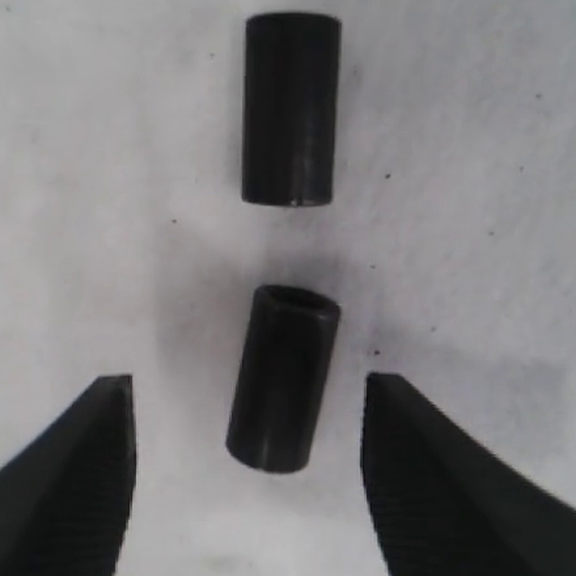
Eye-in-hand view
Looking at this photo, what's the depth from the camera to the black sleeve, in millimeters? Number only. 127
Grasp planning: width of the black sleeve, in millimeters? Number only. 17
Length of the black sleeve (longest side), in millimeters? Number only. 37
